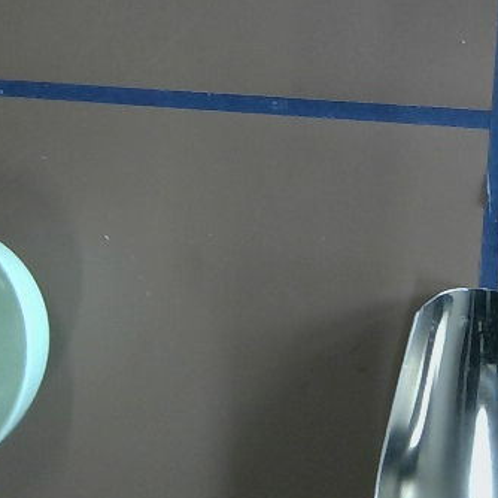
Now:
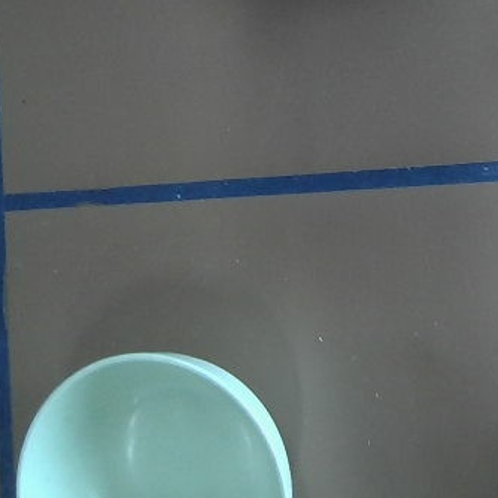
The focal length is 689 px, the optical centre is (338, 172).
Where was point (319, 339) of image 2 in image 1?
[105, 236]
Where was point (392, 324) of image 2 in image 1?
[172, 230]
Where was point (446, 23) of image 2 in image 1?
out of view
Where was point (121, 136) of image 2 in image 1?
out of view
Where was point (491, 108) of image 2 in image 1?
[287, 49]
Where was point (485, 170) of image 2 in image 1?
[274, 104]
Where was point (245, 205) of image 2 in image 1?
[59, 106]
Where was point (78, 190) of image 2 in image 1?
out of view
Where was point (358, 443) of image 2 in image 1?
[124, 335]
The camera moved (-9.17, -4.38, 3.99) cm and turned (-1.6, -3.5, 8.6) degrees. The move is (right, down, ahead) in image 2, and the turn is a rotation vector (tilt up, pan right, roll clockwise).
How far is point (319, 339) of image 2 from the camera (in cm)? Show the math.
Match in image 1: (105, 236)
Lens distortion: small
Corrected for the turn = (105, 236) rotated by (1.6, 3.5, -8.6) degrees = (162, 246)
Shift in x = 162 − 319 = -157 px
Pixels from centre = 162 − 338 = -176 px
Depth = (focal length × move right − pixels from centre × move ahead) ÷ shift = (689 × (-9.17) − (-176) × 3.99) ÷ (-157) = (-6318.13 − (-702.24)) ÷ (-157) = -5615.89 ÷ (-157) = 35.8 cm
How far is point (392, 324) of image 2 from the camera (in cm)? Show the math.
Match in image 1: (172, 230)
Lens distortion: small
Corrected for the turn = (172, 230) rotated by (1.6, 3.5, -8.6) degrees = (225, 231)
Shift in x = 225 − 392 = -167 px
Pixels from centre = 225 − 338 = -113 px
Depth = (focal length × move right − pixels from centre × move ahead) ÷ shift = (689 × (-9.17) − (-113) × 3.99) ÷ (-167) = (-6318.13 − (-450.87)) ÷ (-167) = -5867.26 ÷ (-167) = 35.1 cm
